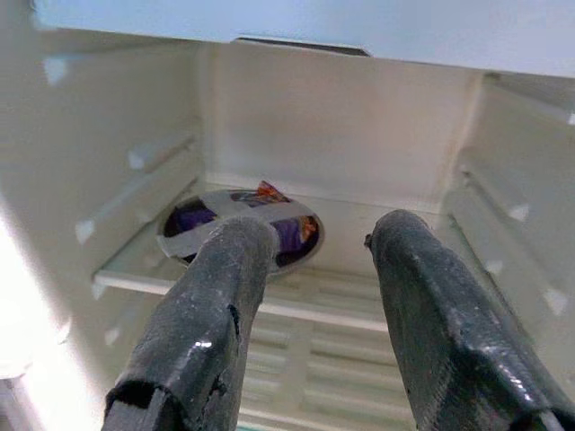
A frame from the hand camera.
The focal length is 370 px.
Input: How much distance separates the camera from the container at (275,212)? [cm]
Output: 36.6cm.
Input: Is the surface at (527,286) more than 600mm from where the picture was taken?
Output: No.
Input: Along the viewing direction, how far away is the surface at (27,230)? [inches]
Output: 8.9in.
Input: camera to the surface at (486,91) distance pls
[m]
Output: 0.406m.
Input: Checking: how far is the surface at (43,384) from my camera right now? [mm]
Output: 260mm.
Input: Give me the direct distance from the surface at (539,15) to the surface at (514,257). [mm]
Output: 246mm.
